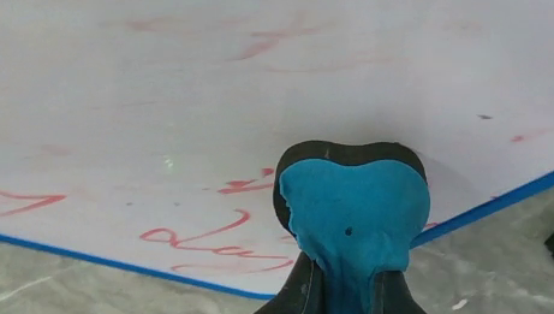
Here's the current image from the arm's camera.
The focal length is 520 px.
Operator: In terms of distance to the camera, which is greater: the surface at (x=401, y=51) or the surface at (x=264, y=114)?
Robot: surface at (x=264, y=114)
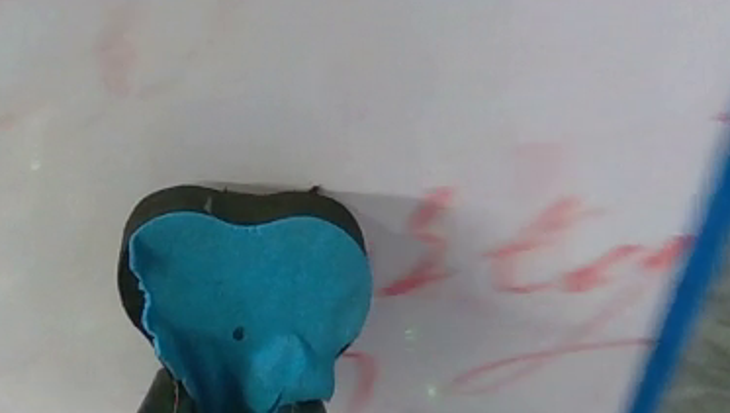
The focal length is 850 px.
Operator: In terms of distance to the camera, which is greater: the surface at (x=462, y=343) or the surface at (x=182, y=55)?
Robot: surface at (x=462, y=343)
